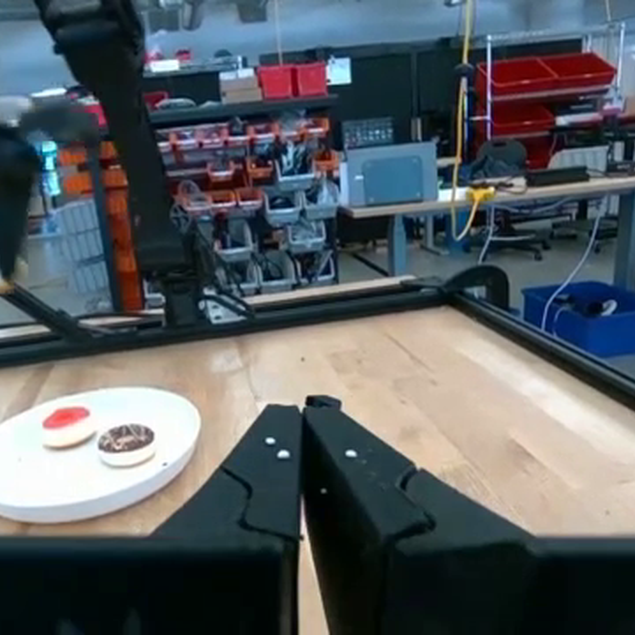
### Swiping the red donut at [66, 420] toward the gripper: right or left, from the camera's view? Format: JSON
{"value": "right"}

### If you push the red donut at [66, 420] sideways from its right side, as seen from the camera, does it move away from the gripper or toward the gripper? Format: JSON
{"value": "away from the gripper"}

